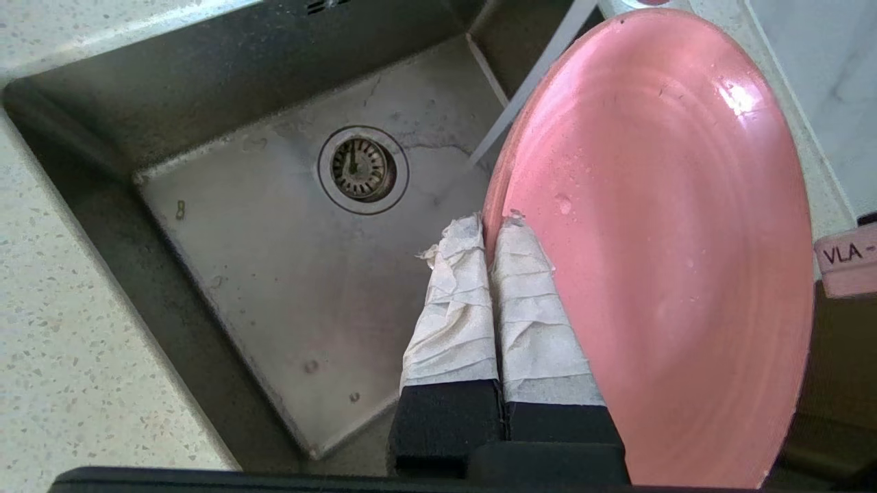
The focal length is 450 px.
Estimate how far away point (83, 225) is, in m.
0.299
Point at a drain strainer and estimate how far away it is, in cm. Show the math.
Pixel: (364, 163)
Edge pixels: (318, 170), (408, 170)
Size in pixels = 408 − 318 = 90 px
True size ≈ 11.7 cm
Distance from the camera = focal length × true size ÷ size in pixels = 450 × 11.7 ÷ 90 = 58.5 cm
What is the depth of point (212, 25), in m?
0.358
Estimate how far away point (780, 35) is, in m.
0.459
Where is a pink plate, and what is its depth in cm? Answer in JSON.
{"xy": [647, 173], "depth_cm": 19.5}
